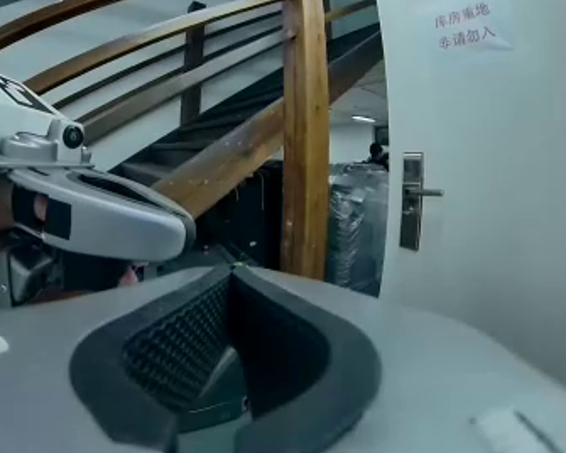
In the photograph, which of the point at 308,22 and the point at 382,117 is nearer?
the point at 308,22

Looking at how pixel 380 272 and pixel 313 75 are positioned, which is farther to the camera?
pixel 380 272

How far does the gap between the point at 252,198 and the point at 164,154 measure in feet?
2.181

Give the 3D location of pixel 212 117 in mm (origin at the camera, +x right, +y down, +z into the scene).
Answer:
(-545, -828, 1794)

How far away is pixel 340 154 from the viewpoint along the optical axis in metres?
3.763

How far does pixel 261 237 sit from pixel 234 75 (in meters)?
1.701

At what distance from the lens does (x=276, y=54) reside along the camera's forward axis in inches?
99.05

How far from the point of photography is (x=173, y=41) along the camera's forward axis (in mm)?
1791

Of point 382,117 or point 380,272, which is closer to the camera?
point 380,272

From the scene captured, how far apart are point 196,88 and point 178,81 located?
1.634 m

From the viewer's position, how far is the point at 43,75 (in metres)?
0.434

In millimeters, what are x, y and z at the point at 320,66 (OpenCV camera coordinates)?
(197, -723, 1034)

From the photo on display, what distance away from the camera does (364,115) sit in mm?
3893

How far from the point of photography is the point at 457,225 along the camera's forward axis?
2.621 feet

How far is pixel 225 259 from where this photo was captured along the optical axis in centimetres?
111.7

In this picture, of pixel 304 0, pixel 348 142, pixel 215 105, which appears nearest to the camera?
pixel 304 0

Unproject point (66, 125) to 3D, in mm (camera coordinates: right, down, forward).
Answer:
(-163, -66, 141)

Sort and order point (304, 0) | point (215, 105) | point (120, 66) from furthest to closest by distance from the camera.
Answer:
point (215, 105) → point (120, 66) → point (304, 0)

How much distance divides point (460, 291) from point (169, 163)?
1549 millimetres

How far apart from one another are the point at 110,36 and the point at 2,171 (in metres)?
2.449

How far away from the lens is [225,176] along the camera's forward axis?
1.012m

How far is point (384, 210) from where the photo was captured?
1.797m

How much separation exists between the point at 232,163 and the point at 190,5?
2.133 meters
